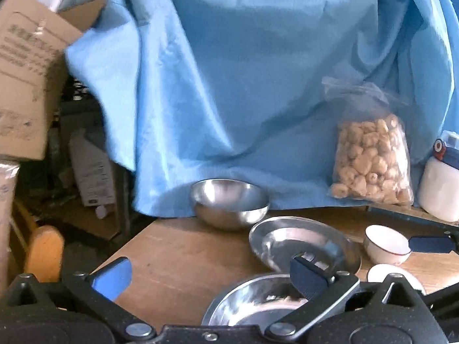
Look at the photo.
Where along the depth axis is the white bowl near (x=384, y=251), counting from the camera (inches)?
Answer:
The camera is 10.9 inches from the white bowl near (x=384, y=251).
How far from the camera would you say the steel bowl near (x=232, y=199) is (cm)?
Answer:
The camera is 40.4 centimeters from the steel bowl near (x=232, y=199).
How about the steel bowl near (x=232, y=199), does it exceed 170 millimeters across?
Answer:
No
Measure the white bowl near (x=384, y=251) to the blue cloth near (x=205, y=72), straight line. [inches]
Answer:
Around 15.3 inches.
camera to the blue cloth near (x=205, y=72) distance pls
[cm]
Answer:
Somewhere near 36.4 centimeters.
